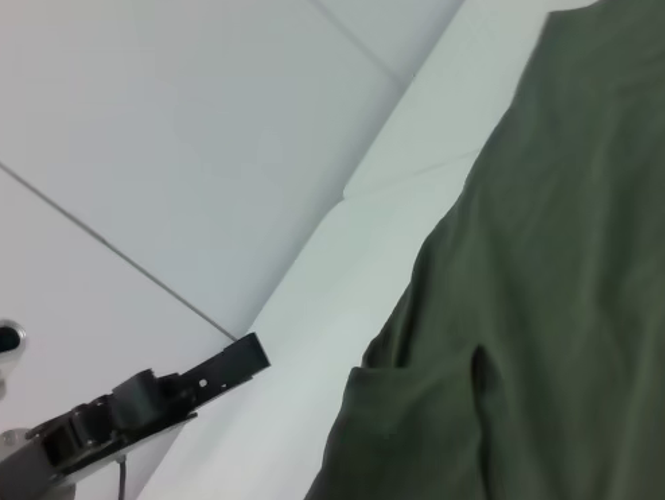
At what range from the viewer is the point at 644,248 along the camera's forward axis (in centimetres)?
42.4

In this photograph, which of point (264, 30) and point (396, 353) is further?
point (264, 30)

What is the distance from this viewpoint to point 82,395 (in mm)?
871

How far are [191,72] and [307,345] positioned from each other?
0.389 meters

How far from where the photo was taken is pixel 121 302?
897 millimetres

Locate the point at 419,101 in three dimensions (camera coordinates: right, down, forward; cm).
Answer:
(10.3, -17.5, 96.1)

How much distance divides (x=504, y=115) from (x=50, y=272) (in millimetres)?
496

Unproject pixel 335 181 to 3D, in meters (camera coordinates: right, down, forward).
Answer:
(0.004, -0.086, 1.019)

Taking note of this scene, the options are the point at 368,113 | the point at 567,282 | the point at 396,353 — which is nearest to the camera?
the point at 567,282

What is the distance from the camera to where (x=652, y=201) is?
44.5 cm

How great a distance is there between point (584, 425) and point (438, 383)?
0.391ft

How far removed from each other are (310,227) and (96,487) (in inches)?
14.80

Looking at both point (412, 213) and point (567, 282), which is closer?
point (567, 282)

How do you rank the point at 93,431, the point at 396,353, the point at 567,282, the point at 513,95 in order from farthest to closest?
the point at 513,95 > the point at 396,353 > the point at 567,282 > the point at 93,431

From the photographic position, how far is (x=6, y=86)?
0.863 meters

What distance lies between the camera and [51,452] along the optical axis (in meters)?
0.404

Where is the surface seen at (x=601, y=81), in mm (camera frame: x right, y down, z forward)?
(195, -122, 593)

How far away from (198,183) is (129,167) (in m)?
0.080

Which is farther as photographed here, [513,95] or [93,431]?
[513,95]

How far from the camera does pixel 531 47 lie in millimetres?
777

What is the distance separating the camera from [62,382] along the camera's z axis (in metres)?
0.865

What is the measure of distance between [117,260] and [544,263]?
0.545m

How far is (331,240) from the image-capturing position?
0.895 meters
